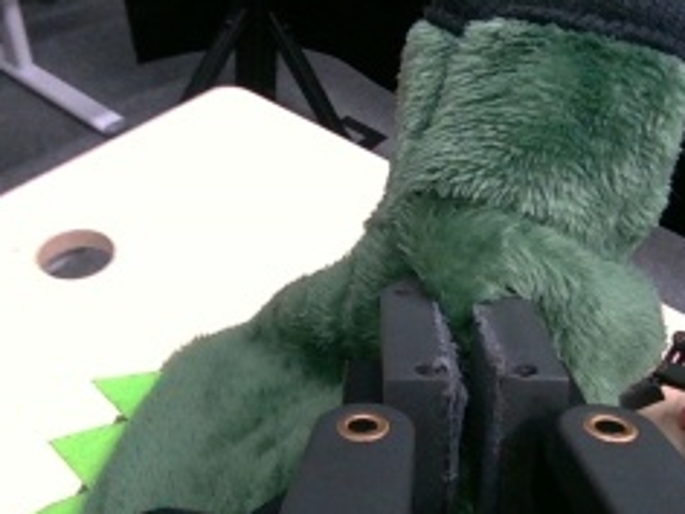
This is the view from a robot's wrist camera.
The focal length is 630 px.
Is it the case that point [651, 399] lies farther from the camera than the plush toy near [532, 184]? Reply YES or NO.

YES

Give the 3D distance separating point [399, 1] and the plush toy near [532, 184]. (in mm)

approx 1143mm

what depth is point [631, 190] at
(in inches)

Around 3.9in.

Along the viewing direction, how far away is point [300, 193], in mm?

Estimated at 528mm.

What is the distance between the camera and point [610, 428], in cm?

6.9cm from the camera.

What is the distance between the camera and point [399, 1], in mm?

1148mm, roughly.

